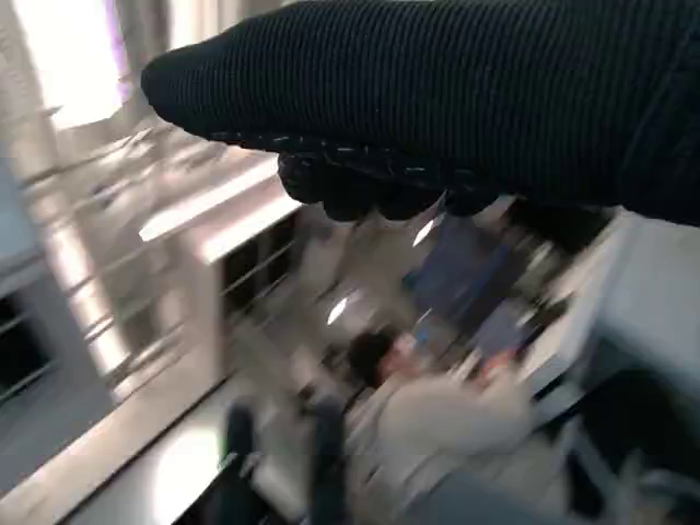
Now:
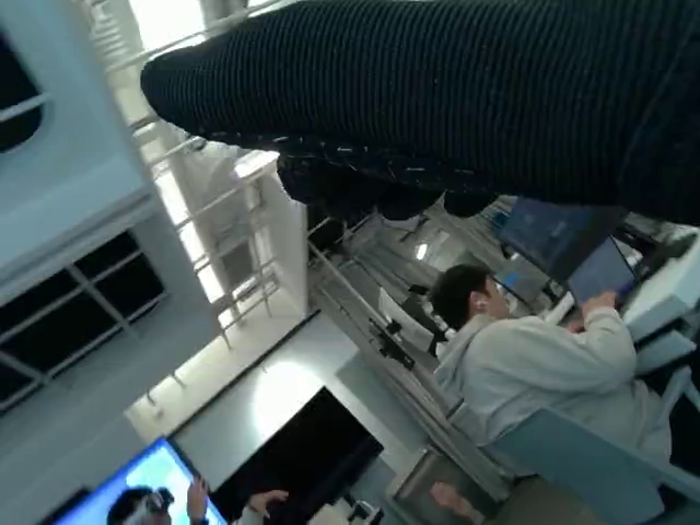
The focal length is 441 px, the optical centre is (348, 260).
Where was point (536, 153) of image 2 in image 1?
on the gripper
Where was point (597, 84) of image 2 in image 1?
on the gripper
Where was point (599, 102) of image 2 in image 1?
on the gripper
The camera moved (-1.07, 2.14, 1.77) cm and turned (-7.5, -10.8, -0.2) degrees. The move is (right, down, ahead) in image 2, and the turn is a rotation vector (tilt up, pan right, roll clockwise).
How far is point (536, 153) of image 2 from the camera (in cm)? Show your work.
Same point in image 1: it moves with the camera, so can't triangulate
Depth: about 6.2 cm
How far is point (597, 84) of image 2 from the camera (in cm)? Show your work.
Same point in image 1: it moves with the camera, so can't triangulate
Depth: about 5.5 cm
